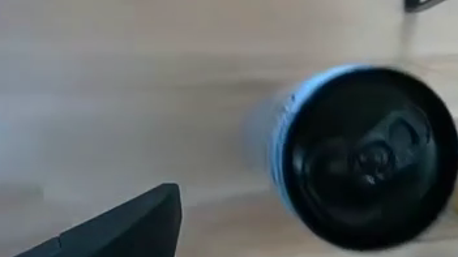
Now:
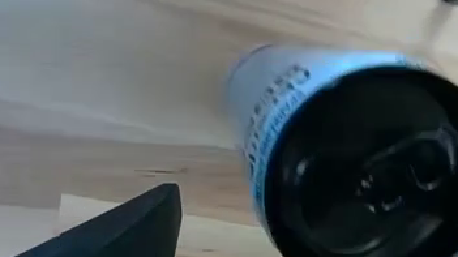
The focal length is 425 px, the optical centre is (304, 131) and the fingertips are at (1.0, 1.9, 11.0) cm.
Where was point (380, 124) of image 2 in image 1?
[357, 117]
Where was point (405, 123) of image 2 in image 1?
[376, 111]
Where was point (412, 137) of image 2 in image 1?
[385, 120]
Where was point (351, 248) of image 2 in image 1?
[365, 217]
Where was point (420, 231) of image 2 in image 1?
[418, 194]
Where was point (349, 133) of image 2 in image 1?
[336, 129]
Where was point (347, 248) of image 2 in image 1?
[362, 217]
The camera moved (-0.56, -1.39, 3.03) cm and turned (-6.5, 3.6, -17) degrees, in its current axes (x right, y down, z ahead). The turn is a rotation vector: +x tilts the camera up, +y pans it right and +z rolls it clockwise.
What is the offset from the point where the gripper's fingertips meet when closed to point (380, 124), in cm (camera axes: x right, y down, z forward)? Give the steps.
Match in image 1: (357, 117)
Lens distortion: small
Corrected for the turn = (357, 117) rotated by (6.5, -3.6, 17) degrees = (340, 82)
Parallax in y = 82 − 124 = -42 px
Pixels from centre = 82 − 131 = -49 px
Depth = (focal length × move down − pixels from centre × move ahead) ÷ parallax = (425 × (-1.39) − (-49) × 3.03) ÷ (-42) = (-590.75 − (-148.47)) ÷ (-42) = -442.28 ÷ (-42) = 10.5 cm
Right of the camera = (x − centre x) × depth ÷ focal length = (380 − 304) × 10.5 ÷ 425 = 1.9 cm
Down from the camera = (y − centre y) × depth ÷ focal length = (124 − 131) × 10.5 ÷ 425 = -0.2 cm
From the fingertips = (right, down, depth) − fingertips = (1.9, -0.2, 10.5) − (1.0, 1.9, 11.0) = (0.9, -2.1, -0.5) cm
Between the fingers? no
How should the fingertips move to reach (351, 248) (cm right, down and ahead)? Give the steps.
Match in image 1: (365, 217)
Lens distortion: small
Corrected for the turn = (365, 217) rotated by (6.5, -3.6, 17) degrees = (317, 178)
Parallax in y = 178 − 248 = -70 px
Pixels from centre = 178 − 131 = 47 px
Depth = (focal length × move down − pixels from centre × move ahead) ÷ parallax = (425 × (-1.39) − 47 × 3.03) ÷ (-70) = (-590.75 − 142.41) ÷ (-70) = -733.16 ÷ (-70) = 10.5 cm
Right of the camera = (x − centre x) × depth ÷ focal length = (351 − 304) × 10.5 ÷ 425 = 1.2 cm
Down from the camera = (y − centre y) × depth ÷ focal length = (248 − 131) × 10.5 ÷ 425 = 2.9 cm
From the fingertips = (right, down, depth) − fingertips = (1.2, 2.9, 10.5) − (1.0, 1.9, 11.0) = (0.2, 1.0, -0.5) cm
Between the fingers? yes
